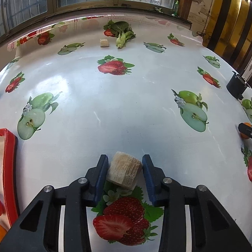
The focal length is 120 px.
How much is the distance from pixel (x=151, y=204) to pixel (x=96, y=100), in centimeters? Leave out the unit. 15.6
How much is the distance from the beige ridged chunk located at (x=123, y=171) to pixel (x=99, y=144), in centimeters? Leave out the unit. 5.1
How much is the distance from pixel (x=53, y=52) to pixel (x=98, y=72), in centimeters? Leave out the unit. 22.2
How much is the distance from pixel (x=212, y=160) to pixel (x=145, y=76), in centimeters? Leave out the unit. 18.9
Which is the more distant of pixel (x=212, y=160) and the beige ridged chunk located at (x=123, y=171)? pixel (x=212, y=160)
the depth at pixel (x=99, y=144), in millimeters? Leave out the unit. 137
